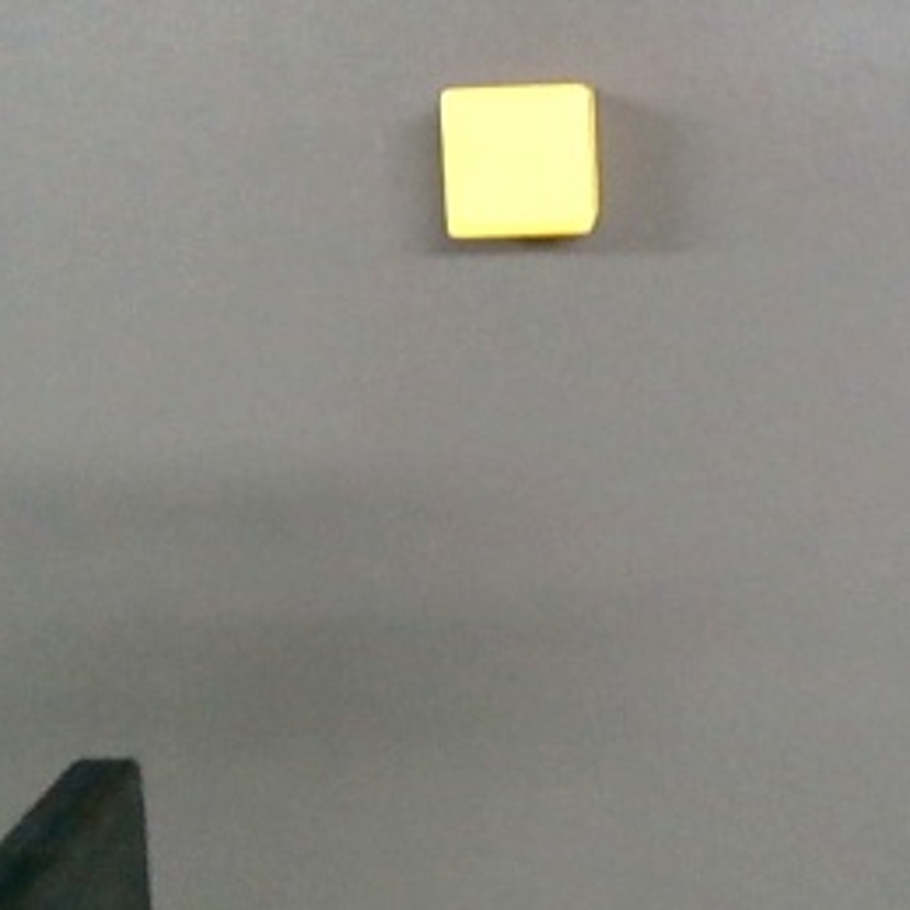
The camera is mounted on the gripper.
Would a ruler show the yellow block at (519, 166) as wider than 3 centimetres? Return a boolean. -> True
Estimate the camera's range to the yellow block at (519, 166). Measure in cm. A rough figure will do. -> 47
